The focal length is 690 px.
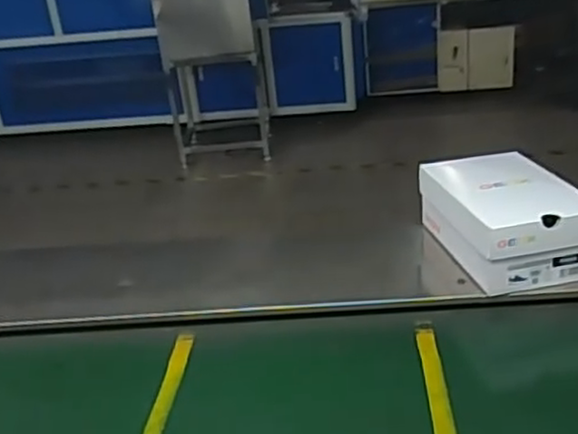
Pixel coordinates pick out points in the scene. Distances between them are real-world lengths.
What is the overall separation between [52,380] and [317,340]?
370mm

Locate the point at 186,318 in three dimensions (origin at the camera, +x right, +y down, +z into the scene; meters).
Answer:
(-0.156, 0.154, 1.059)

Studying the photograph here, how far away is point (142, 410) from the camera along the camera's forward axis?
0.884m

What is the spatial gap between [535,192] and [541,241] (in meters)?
0.098

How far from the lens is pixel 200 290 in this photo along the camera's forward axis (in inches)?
43.64

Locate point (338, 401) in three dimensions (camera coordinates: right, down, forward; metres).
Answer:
(0.064, 0.238, 0.884)

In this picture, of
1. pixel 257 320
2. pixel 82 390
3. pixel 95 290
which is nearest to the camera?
pixel 82 390

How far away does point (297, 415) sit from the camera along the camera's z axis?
873mm

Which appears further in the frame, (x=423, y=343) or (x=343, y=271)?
(x=343, y=271)

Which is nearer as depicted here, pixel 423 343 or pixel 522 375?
pixel 423 343

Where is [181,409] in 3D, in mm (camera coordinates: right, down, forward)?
(-136, 245, 882)

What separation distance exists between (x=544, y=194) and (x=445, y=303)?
0.741 feet

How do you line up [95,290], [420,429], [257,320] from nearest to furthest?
[420,429] → [257,320] → [95,290]

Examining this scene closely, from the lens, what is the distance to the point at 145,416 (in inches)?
34.47

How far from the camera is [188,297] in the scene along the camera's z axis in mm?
1096

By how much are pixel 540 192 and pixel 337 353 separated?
0.397 m

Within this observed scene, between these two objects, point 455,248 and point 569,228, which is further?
point 455,248

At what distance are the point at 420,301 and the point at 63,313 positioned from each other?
0.560m

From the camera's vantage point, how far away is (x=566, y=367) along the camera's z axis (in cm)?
106.3

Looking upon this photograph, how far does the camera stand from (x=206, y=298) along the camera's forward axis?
1091 millimetres

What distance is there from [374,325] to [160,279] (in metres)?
0.380

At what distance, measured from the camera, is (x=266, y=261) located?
3.858ft

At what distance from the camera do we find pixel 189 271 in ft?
3.820
